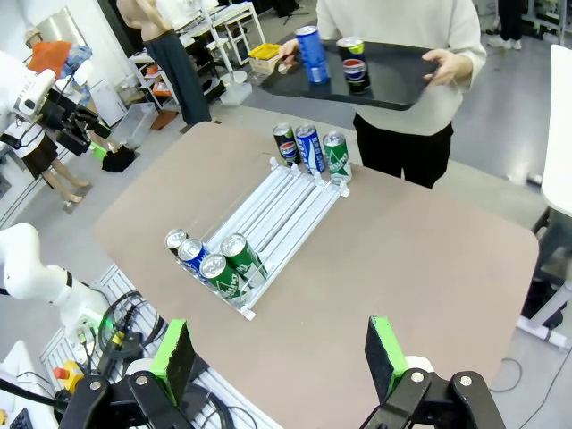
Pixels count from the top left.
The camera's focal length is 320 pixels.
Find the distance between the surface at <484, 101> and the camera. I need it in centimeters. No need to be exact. 217 centimeters.
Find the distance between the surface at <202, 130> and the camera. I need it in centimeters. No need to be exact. 114 centimeters.
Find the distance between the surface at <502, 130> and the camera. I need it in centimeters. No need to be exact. 194 centimeters.
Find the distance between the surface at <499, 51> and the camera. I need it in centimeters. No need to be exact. 260 centimeters.
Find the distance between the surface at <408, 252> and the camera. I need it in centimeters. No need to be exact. 63 centimeters.
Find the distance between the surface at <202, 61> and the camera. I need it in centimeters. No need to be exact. 311 centimeters.
